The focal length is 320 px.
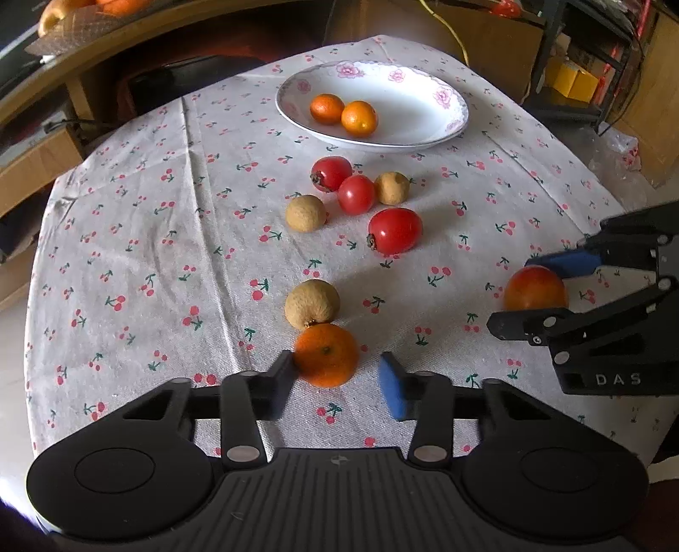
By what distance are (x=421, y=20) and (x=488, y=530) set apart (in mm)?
537

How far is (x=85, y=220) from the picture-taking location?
0.212 metres

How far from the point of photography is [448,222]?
21.3 centimetres

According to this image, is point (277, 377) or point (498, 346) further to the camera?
point (498, 346)

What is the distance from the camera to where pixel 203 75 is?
0.354 metres

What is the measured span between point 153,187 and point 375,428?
25.2 centimetres

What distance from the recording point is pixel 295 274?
0.619ft

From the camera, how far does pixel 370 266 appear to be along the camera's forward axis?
0.193 m

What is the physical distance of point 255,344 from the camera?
0.167 meters

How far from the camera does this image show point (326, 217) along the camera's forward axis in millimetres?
205

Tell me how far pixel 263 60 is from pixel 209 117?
0.473ft

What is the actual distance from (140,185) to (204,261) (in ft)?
0.401

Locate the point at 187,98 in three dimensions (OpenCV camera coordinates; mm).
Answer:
(-187, -233, 310)

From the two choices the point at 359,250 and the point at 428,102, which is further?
the point at 428,102

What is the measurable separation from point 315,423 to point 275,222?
0.434 ft

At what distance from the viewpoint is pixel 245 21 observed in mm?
345

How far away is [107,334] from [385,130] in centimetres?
27.4

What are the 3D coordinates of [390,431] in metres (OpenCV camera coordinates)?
(0.026, 0.072, 0.145)

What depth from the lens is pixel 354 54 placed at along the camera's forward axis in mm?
337

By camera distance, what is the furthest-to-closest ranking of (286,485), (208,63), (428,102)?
(208,63) > (428,102) > (286,485)

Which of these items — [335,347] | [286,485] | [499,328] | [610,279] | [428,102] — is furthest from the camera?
[428,102]

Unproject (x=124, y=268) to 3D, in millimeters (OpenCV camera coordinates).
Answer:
(-152, -13, 188)
